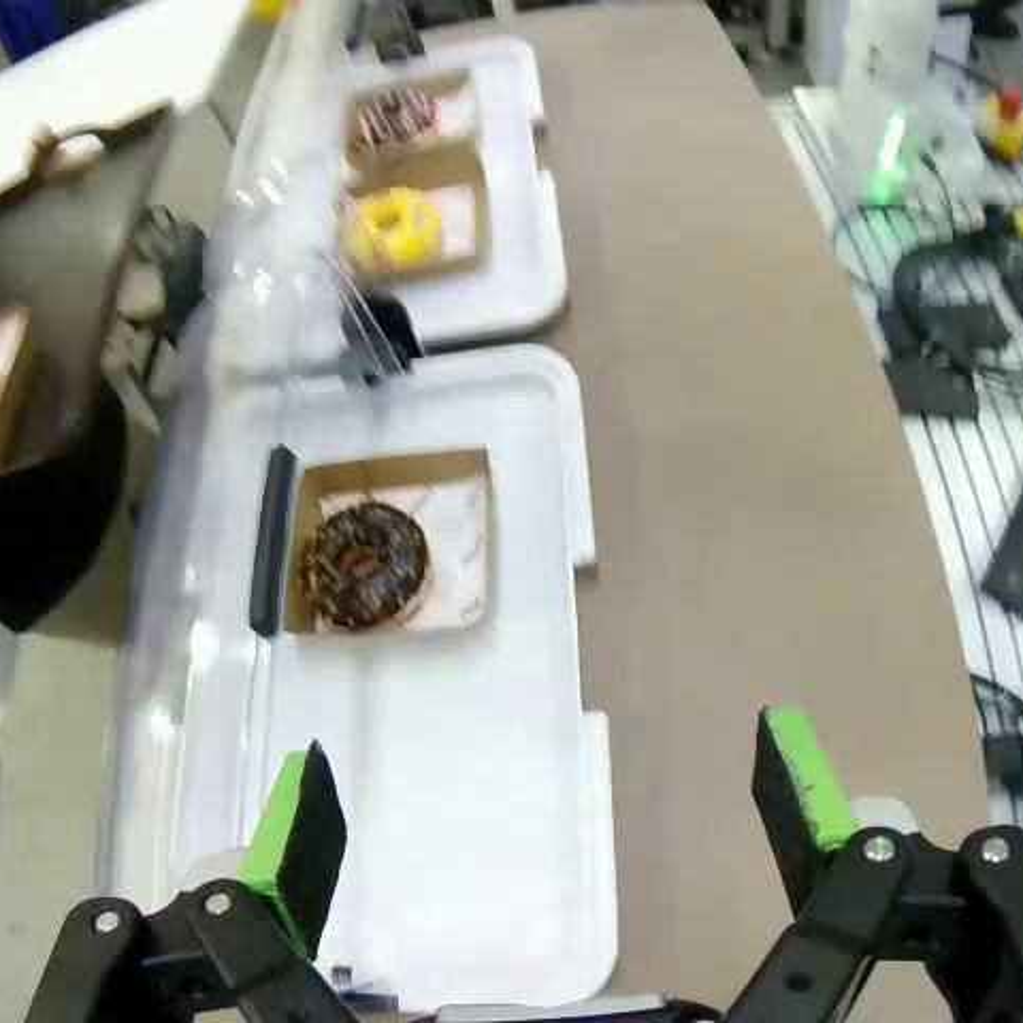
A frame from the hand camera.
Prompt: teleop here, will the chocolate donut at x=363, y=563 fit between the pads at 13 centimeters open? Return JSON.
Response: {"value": true}

